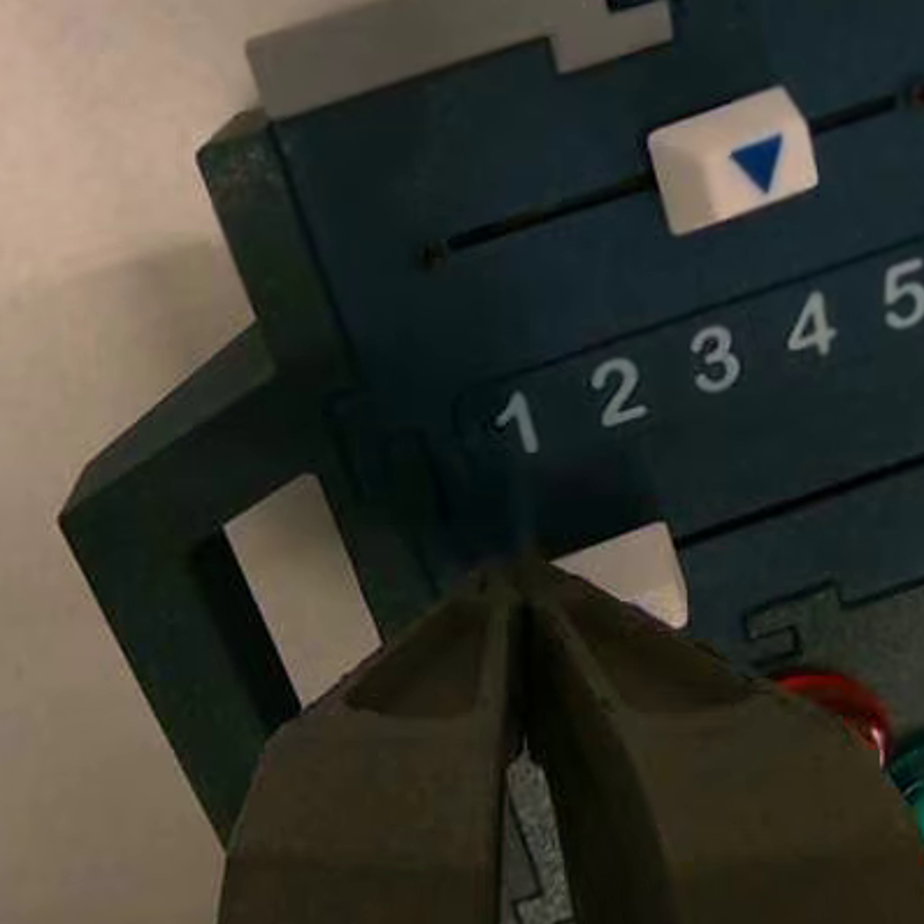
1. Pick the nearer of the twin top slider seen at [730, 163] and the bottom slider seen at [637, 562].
It's the twin top slider.
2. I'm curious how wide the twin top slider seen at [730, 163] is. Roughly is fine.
Somewhere near 2 cm.
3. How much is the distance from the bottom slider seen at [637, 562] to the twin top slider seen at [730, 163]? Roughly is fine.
Looks like 6 cm.
